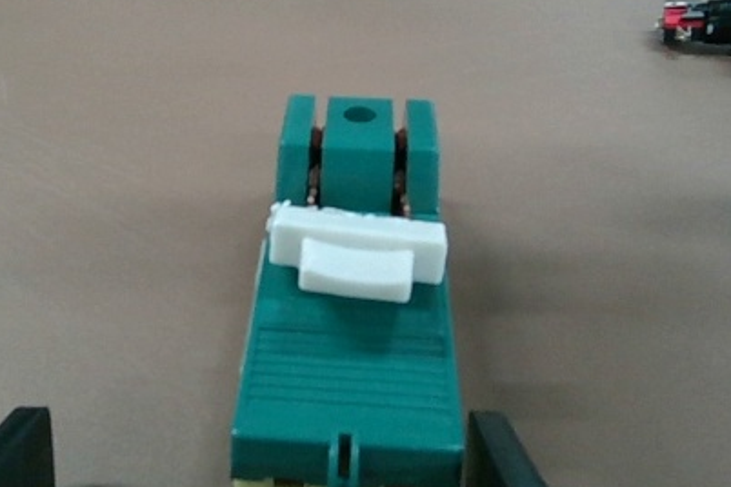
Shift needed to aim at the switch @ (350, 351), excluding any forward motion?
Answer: right by 2.0 cm, then up by 3.0 cm
